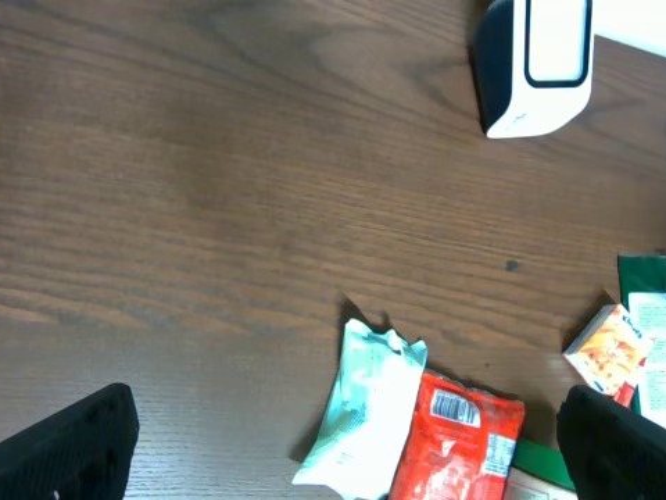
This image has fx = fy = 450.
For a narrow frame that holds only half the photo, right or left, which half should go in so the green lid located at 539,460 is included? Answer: right
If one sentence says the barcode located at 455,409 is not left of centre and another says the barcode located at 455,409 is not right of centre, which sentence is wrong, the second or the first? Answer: the second
